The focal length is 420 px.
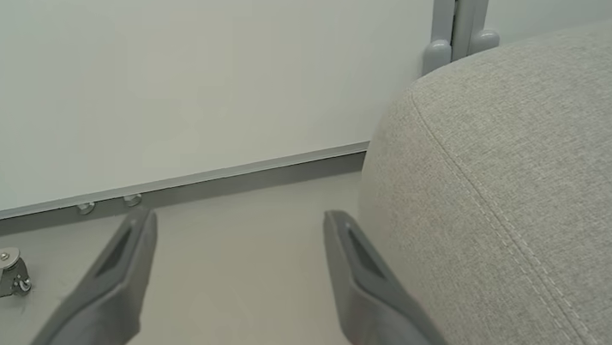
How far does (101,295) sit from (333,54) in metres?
0.609

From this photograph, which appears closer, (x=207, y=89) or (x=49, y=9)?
(x=49, y=9)

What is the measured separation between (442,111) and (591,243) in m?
0.150

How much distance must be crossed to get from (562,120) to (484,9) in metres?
0.408

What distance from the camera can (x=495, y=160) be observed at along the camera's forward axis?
0.981 feet

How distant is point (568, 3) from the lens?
667 mm

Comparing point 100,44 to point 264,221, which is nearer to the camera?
point 100,44

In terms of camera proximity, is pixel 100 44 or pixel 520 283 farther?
pixel 100 44

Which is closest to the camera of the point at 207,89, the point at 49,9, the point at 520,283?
the point at 520,283

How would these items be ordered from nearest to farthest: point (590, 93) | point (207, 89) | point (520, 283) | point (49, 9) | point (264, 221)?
point (520, 283)
point (590, 93)
point (49, 9)
point (207, 89)
point (264, 221)

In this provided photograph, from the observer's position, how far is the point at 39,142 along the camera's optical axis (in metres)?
0.633

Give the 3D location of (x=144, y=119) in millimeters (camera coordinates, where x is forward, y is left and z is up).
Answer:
(648, 259, 86)

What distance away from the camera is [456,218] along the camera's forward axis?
29.5 cm

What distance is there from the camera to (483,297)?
0.847ft

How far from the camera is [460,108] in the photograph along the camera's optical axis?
1.134 ft

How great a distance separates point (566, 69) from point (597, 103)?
0.149 ft

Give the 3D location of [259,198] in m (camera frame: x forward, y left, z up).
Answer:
(0.784, 0.087, -0.049)

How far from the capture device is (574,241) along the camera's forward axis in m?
0.240

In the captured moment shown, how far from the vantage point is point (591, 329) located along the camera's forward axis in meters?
0.211

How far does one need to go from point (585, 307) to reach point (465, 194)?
9.6 cm

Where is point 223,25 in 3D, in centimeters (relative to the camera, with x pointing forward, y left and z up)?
(58.4, 11.5, 20.6)

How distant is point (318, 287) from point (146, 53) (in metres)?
0.423

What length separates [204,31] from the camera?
585 millimetres
